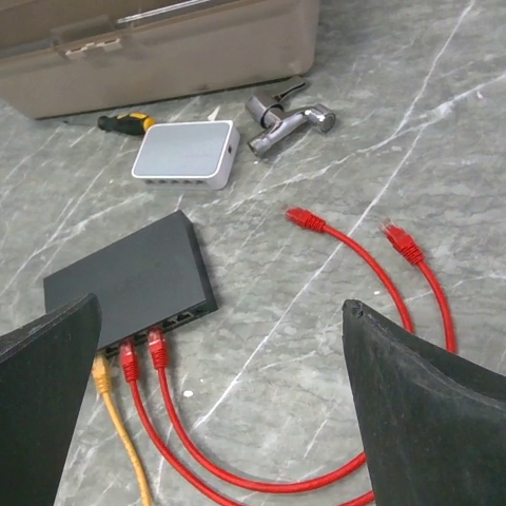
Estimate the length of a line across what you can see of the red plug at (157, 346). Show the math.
Actual size ~ 3.5 cm
Edges: (153, 328), (162, 369)
Size in the image = sqrt((162 - 153)**2 + (369 - 328)**2) = 42 px
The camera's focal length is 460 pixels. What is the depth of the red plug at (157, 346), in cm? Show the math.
Distance = focal length * actual size / size in the image = 460 * 3.5 / 42 = 38.3 cm
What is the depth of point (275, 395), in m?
0.349
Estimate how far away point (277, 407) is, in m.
0.344
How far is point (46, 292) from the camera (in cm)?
44.4
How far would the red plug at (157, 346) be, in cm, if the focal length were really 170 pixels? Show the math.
Distance = focal length * actual size / size in the image = 170 * 3.5 / 42 = 14.2 cm
